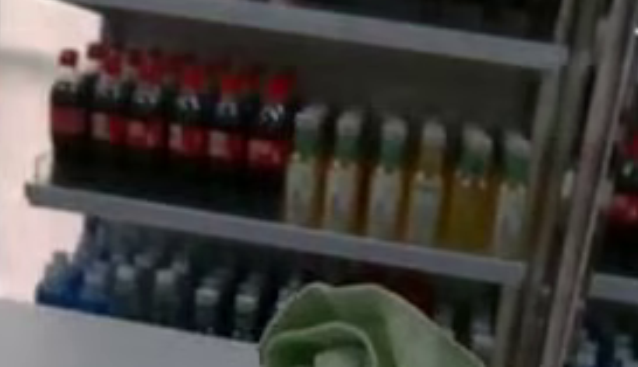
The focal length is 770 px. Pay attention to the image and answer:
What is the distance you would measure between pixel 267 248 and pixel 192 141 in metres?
0.339

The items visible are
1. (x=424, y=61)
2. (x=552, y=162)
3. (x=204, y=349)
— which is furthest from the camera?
(x=424, y=61)

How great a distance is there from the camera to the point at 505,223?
129.5cm

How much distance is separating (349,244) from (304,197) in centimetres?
11.1

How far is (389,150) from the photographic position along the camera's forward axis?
1.312m

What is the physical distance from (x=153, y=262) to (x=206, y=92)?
0.341 meters

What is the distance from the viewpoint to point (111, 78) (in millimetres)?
1364

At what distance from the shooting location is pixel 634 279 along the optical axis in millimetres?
1262

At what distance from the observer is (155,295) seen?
1375 millimetres

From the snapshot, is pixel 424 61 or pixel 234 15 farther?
pixel 424 61

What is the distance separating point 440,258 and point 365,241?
0.423 ft

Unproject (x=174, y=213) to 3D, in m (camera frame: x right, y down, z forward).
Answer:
(-0.248, 0.055, 1.335)

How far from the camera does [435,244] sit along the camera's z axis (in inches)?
52.13

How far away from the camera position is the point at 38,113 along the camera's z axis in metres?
1.917

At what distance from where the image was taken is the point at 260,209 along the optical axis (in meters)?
1.349

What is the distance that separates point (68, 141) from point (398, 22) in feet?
1.978

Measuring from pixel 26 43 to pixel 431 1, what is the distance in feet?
3.480

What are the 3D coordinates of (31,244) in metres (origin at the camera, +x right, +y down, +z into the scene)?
(-0.728, 0.157, 1.962)

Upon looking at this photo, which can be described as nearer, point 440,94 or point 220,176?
point 220,176

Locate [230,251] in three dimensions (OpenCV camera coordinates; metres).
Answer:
(-0.182, 0.142, 1.590)

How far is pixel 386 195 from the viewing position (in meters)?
1.315

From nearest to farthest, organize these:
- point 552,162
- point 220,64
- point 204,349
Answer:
point 204,349
point 552,162
point 220,64

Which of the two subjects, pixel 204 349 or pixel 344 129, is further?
pixel 344 129
